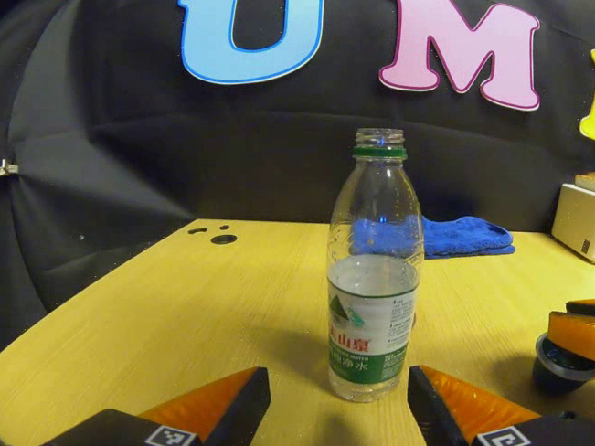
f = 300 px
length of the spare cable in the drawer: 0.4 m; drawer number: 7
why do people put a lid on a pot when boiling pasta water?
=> it keeps the heat in so the water boils faster.
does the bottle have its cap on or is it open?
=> it's open, with no cap on.
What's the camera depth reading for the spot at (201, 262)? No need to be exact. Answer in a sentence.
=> The spot at (201, 262) lies at roughly 46cm from the camera.
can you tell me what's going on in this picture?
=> a clear plastic bottle stands on a light wooden table between two gripper fingers, with a blue cloth behind it and big colourful letters on a black backdrop.
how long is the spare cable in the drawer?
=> the spare cable is 0.4 m long.
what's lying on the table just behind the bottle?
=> a blue towel
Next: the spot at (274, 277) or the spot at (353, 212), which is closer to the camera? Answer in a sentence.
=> Between the spot at (274, 277) and the spot at (353, 212), the one closer to the camera is the spot at (353, 212).
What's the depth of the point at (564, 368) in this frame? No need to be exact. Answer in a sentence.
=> The depth of the point at (564, 368) is 13cm.
